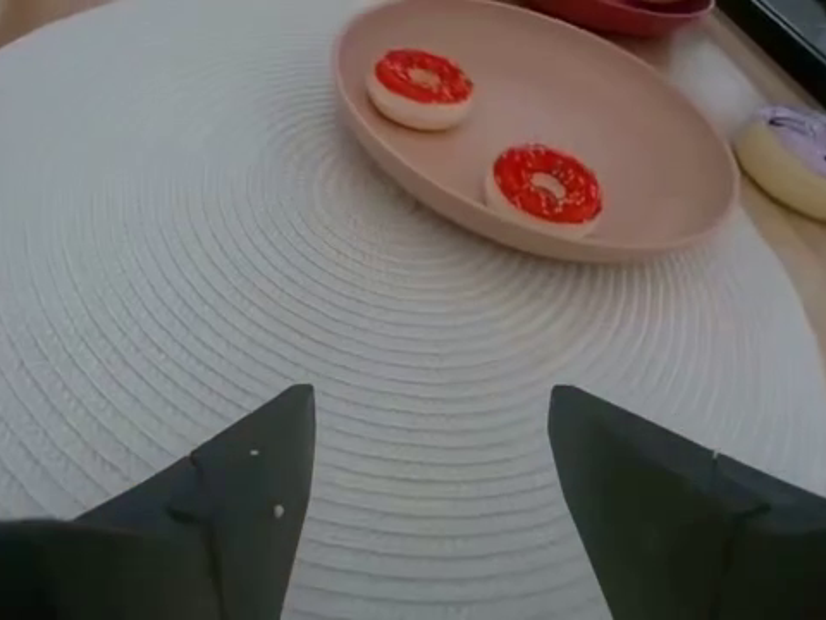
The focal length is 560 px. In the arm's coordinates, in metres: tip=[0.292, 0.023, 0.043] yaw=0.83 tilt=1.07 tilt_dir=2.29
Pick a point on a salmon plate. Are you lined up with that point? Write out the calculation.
Salmon plate: pixel (649, 157)
Going straight down, the gripper lands at: (386, 515)
Gap right in the image ≈ 0.131 m
Gap up in the image ≈ 0.185 m
Image right, in the arm's axes = (cos(yaw), sin(yaw)) = (cos(0.83), sin(0.83)) = (0.675, 0.738)
Image up, in the arm's axes = (-sin(yaw), cos(yaw)) = (-0.738, 0.675)
Move = gap right × image right + gap up × image up = 0.131 × (0.675, 0.738) + 0.185 × (-0.738, 0.675) = (-0.048, 0.222) m
Goal = tip + move = (0.292, 0.023) + (-0.048, 0.222) = (0.244, 0.245) m
Length of the move = √((-0.048)² + 0.222²) = 0.227 m
Lined up (within 0.02 m)? 0.227 ≥ 0.02, so no
